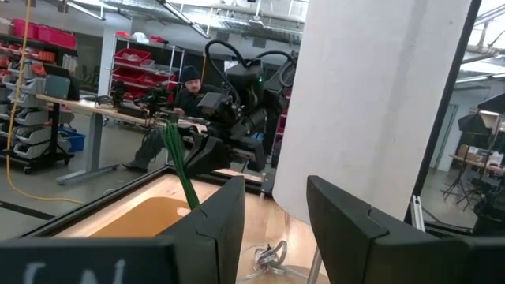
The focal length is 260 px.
In the pointing direction, the distance still to close between the jaws and the lampshade seen at (x=371, y=110) is 0.14 metres.
In the camera picture, the vertical way to aim at the bin seen at (x=150, y=217) is down.
The approach-axis offset between the TCP and the bin seen at (x=150, y=217) is 0.27 metres.
